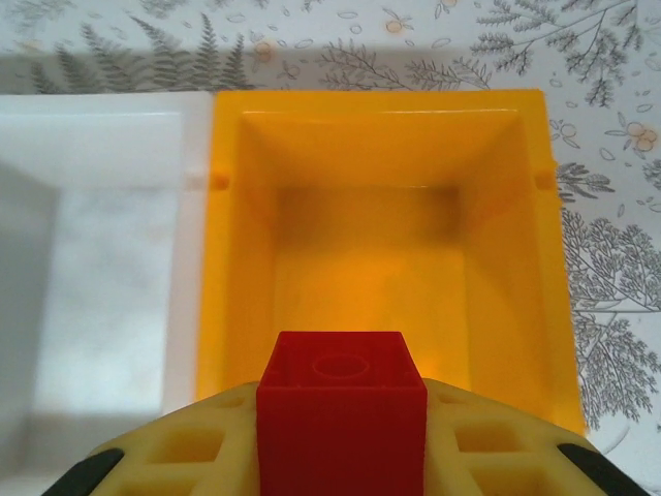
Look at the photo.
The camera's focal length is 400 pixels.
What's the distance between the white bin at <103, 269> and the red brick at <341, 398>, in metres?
0.193
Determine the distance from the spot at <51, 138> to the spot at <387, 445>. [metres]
0.170
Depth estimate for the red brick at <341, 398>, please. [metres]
0.063
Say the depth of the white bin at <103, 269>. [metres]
0.212
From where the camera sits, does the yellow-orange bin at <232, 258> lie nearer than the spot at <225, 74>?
yes
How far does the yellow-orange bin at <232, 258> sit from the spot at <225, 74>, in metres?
0.146
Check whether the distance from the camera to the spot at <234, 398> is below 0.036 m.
no
